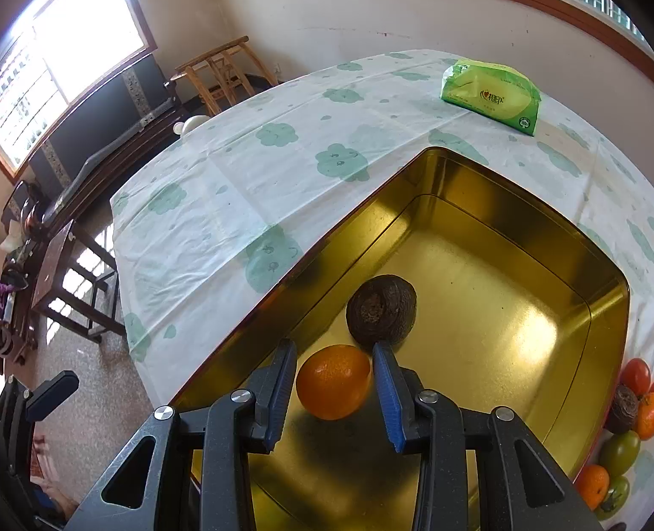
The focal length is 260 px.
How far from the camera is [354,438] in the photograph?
0.120m

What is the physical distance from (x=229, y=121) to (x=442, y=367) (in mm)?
400

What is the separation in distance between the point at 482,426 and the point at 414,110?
0.327m

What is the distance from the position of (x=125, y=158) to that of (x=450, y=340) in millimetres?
2268

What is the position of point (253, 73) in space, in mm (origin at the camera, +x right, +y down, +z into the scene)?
(-631, -1654, 1739)

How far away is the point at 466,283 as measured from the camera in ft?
0.506

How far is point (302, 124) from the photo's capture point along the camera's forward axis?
0.927 ft

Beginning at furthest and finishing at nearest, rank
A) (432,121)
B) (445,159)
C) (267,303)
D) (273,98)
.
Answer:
(273,98)
(432,121)
(445,159)
(267,303)

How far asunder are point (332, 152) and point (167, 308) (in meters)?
0.207

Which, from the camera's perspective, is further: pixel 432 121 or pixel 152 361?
pixel 432 121

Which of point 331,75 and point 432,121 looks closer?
point 432,121

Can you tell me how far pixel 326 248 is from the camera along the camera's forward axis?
13.1cm

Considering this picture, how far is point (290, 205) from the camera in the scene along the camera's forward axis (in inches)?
8.35

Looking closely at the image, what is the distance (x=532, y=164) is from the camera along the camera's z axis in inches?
8.03

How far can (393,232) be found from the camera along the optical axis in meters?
0.179

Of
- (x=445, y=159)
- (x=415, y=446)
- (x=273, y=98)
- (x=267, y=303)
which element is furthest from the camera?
(x=273, y=98)

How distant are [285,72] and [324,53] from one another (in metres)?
0.557

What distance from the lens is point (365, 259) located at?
172 mm

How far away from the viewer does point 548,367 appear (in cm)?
11.4

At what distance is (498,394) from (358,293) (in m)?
0.106

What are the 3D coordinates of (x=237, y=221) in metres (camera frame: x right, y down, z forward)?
(-0.077, -0.038, 0.214)

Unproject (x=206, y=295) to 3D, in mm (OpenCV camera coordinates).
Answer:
(-91, 22, 182)

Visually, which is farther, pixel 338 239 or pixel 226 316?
pixel 226 316
